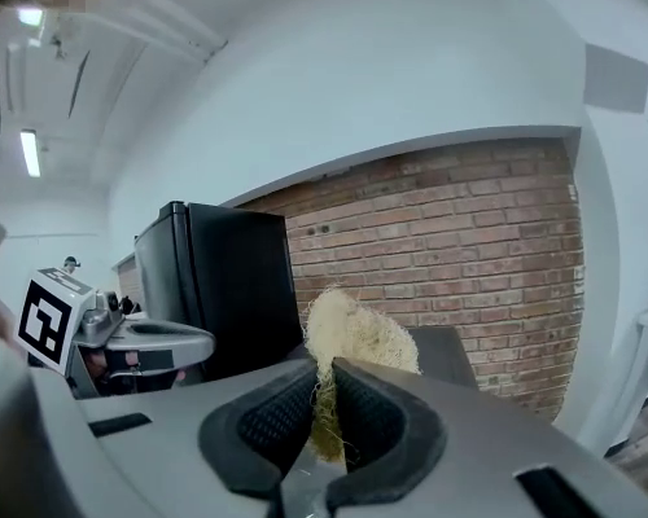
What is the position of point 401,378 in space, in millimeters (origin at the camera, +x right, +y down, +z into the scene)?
(34, 53, 74)

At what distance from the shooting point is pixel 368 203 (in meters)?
0.759

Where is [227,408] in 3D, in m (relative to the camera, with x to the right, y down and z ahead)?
(-0.031, 0.047, 0.049)

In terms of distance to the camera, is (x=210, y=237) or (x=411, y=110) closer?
(x=210, y=237)

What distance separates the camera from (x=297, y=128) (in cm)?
72.2

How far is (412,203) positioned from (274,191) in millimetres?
665

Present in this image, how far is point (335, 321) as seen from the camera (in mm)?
116

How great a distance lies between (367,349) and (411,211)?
0.700 metres

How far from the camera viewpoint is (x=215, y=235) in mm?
430

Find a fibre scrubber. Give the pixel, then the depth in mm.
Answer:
[359, 329], 112 mm

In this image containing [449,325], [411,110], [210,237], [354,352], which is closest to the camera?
[354,352]

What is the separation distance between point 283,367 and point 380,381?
51mm

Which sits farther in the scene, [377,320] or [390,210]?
[390,210]

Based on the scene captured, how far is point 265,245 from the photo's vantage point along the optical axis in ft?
1.899

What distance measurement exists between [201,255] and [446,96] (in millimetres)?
877

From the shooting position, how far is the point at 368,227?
2.513 ft

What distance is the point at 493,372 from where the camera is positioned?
22.13 inches

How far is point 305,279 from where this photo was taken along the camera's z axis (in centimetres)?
90.6
